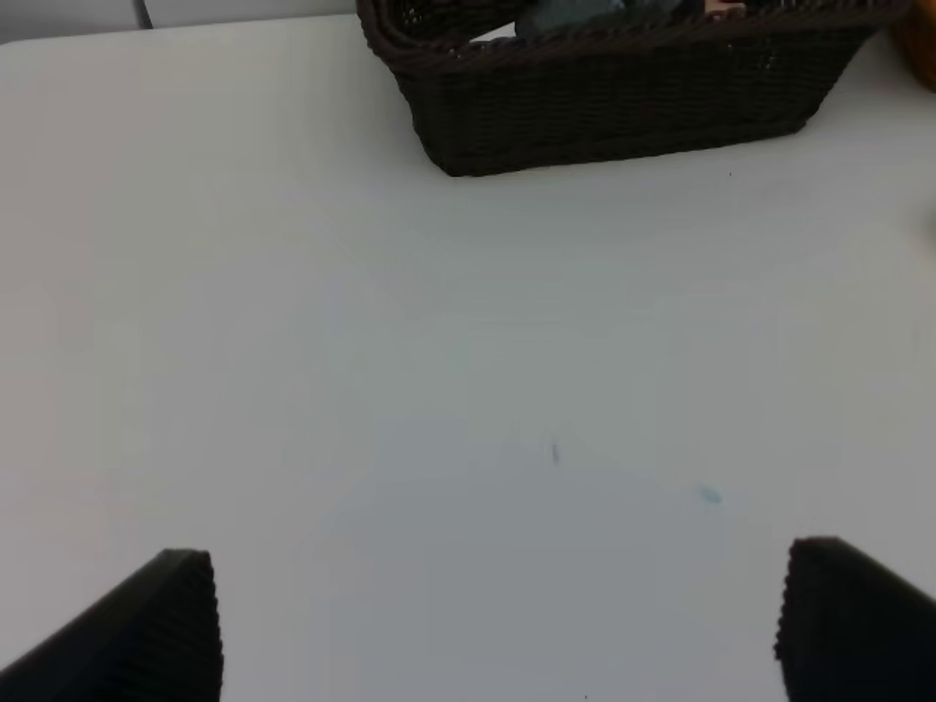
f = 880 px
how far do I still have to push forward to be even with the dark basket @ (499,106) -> Along the tool axis, the dark basket @ (499,106) sits beyond the tool tip by 35.9 cm.
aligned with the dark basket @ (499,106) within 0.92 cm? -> no
